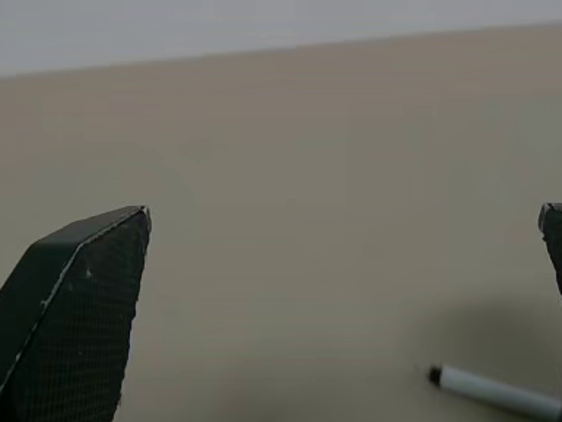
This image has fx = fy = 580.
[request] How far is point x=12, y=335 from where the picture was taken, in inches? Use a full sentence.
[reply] From the lens, point x=12, y=335 is about 2.5 inches away.
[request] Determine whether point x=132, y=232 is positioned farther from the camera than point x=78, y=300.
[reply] Yes
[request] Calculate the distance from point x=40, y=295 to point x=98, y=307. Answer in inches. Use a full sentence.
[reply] The 3D distance between point x=40, y=295 and point x=98, y=307 comes to 0.5 inches.
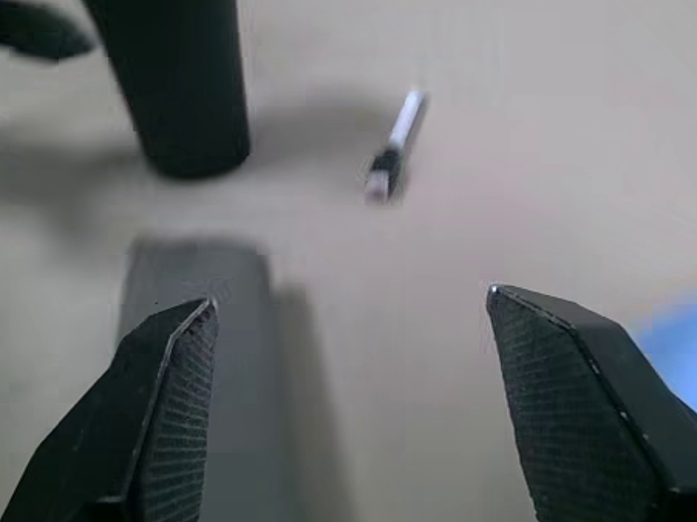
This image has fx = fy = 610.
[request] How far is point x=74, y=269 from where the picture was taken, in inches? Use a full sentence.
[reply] From the lens, point x=74, y=269 is about 11.0 inches away.
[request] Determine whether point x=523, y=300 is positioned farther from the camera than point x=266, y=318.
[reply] No
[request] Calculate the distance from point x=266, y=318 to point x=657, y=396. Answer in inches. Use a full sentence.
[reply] The 3D distance between point x=266, y=318 and point x=657, y=396 comes to 6.2 inches.
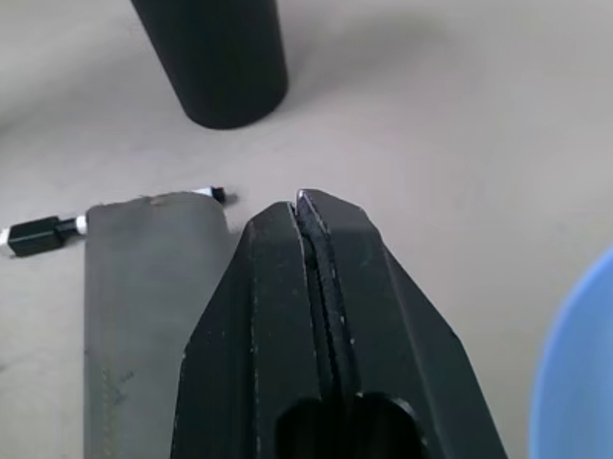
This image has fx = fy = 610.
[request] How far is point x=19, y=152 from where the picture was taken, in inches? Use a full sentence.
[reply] From the lens, point x=19, y=152 is about 12.9 inches away.
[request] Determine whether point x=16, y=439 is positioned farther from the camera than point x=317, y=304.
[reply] Yes
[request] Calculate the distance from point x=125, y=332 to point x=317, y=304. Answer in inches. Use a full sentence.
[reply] The 3D distance between point x=125, y=332 and point x=317, y=304 comes to 5.7 inches.
